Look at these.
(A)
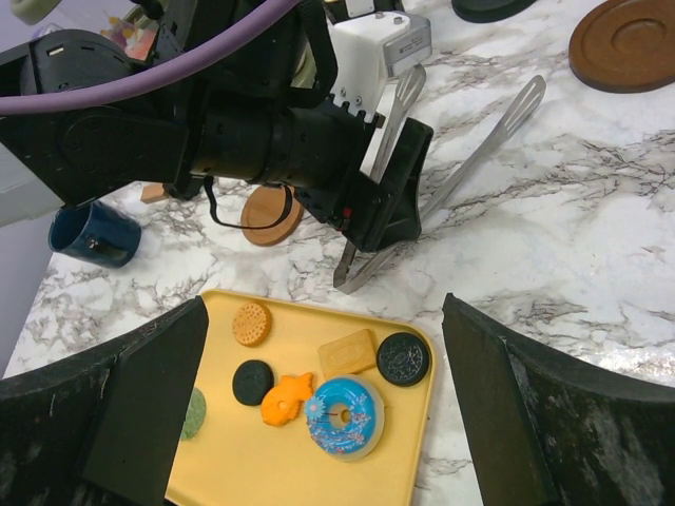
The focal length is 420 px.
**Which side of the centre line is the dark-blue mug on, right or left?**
left

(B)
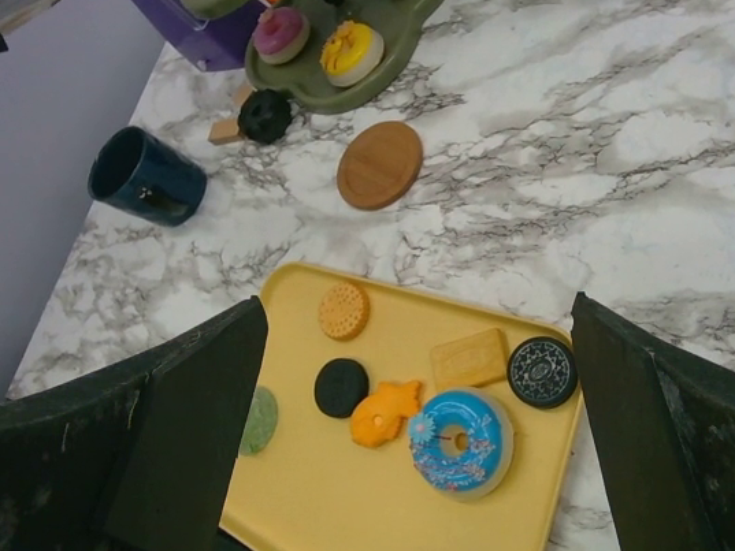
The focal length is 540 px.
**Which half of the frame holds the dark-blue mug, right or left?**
left

